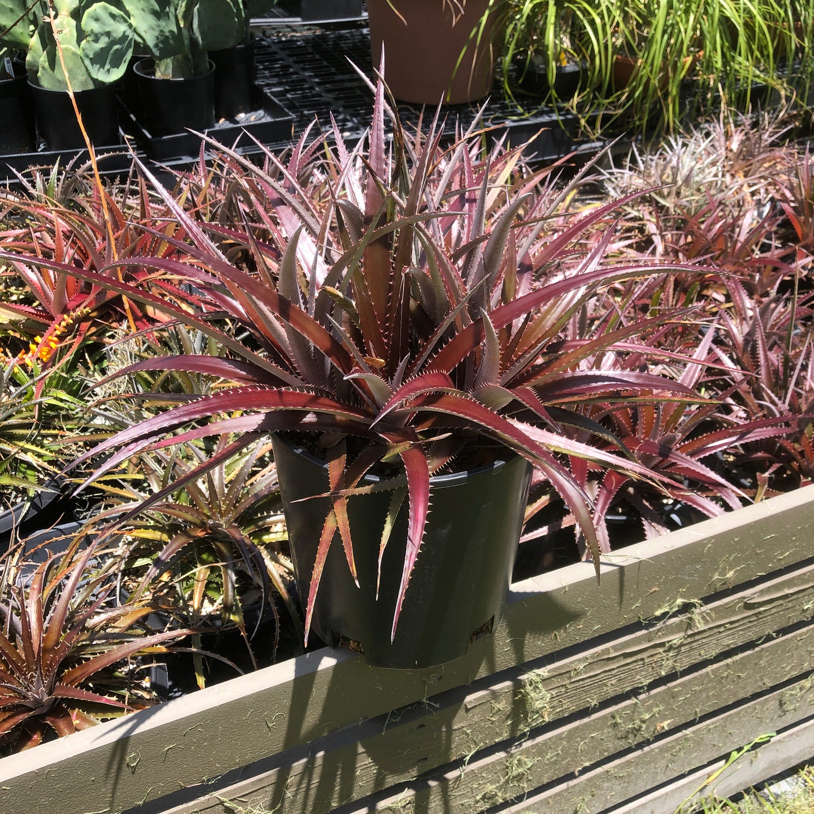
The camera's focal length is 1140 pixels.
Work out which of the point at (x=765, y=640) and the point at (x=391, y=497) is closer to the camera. the point at (x=391, y=497)
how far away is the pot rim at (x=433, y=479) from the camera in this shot 87.6 cm
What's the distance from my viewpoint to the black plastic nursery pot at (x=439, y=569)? 93.2 cm
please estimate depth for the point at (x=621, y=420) 121.9 cm
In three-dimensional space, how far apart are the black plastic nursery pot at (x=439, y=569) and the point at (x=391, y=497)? 8.8 cm
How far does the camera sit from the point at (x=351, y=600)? 95.7 cm
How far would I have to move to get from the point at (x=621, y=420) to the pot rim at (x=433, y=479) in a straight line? 40.3 cm
